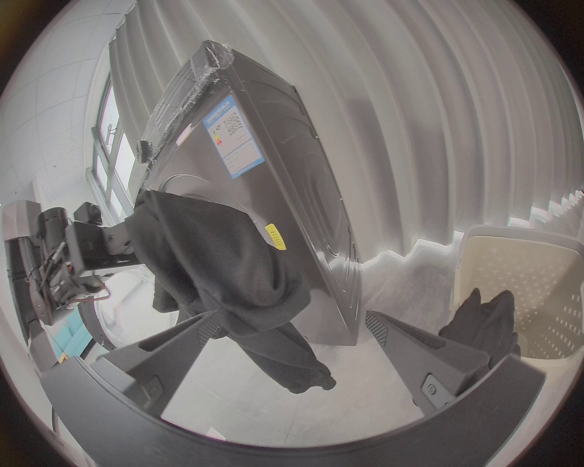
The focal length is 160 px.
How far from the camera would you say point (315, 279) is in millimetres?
305

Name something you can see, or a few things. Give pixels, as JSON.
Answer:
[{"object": "laundry basket", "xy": [516, 273]}]

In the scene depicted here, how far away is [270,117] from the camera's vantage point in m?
0.230

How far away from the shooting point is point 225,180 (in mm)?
246

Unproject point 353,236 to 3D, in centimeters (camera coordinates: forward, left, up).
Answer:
(66.4, -26.8, -1.4)

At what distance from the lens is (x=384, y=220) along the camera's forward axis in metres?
0.659

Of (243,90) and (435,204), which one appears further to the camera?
(435,204)

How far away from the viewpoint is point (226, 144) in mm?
209

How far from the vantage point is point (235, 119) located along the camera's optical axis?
0.602 ft

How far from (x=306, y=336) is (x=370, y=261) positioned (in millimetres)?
479

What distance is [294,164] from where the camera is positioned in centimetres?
26.8

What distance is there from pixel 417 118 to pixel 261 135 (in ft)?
1.942

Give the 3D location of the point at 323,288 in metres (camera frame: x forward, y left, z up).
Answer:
(0.311, -0.065, -0.115)

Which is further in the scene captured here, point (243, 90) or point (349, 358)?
point (349, 358)

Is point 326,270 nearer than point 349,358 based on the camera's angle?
Yes

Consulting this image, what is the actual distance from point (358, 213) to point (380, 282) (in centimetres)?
32.3

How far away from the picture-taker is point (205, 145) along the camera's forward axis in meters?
0.220

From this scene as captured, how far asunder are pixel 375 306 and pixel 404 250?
0.986 feet
